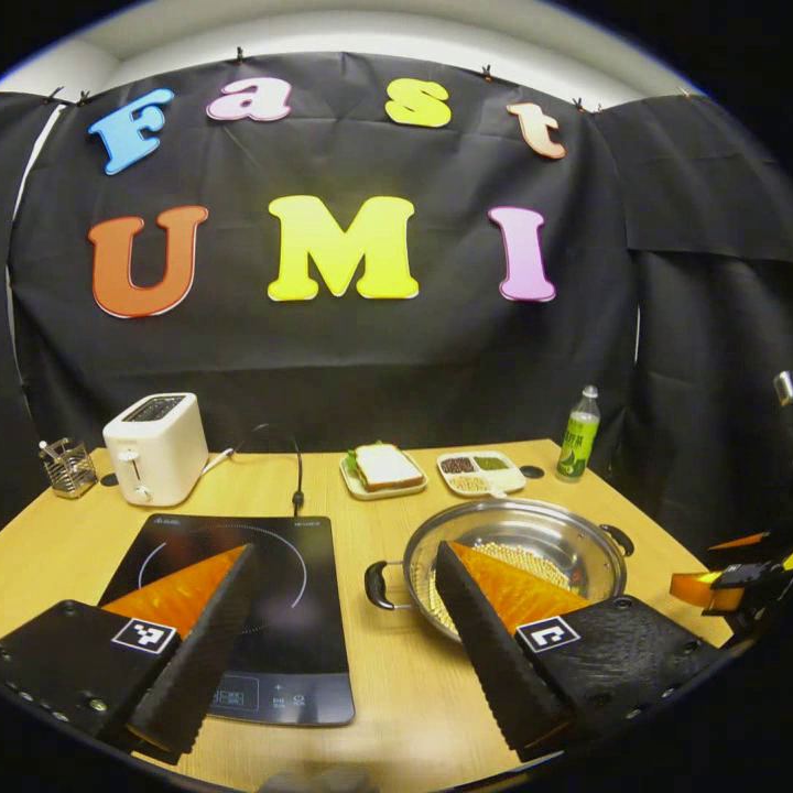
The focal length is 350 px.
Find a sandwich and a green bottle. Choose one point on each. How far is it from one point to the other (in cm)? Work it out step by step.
Sandwich: pixel (383, 466), depth ≈ 62.1 cm
Green bottle: pixel (584, 420), depth ≈ 52.7 cm
Difference in the image plane ≈ 36.7 cm
Depth difference = 62.1 − 52.7 = 9.4 cm
Distance = √(difference in the image plane² + depth difference²) = √(36.7² + 9.4²) = 37.9 cm
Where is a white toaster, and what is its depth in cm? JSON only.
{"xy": [153, 436], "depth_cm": 47.8}
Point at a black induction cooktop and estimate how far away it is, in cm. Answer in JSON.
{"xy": [275, 653], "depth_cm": 23.5}
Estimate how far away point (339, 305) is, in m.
0.762
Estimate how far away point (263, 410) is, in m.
0.796
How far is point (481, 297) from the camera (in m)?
0.785
